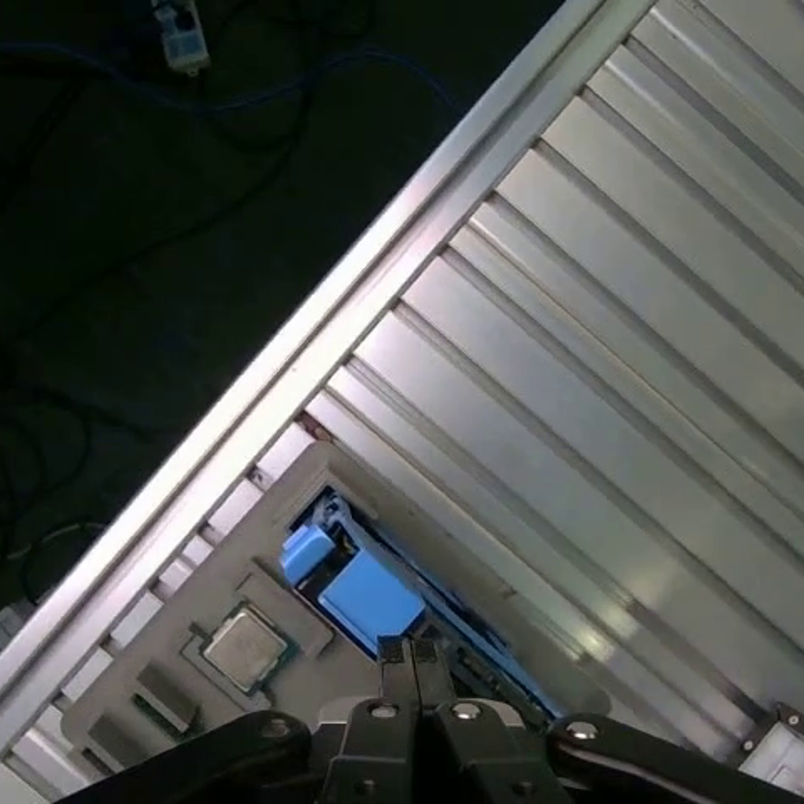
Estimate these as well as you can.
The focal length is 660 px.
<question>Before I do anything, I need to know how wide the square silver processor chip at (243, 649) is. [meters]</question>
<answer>The breadth of the square silver processor chip at (243, 649) is about 0.035 meters.</answer>
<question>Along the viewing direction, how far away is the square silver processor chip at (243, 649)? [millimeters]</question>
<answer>Looking through the camera, the square silver processor chip at (243, 649) is about 335 millimeters away.</answer>
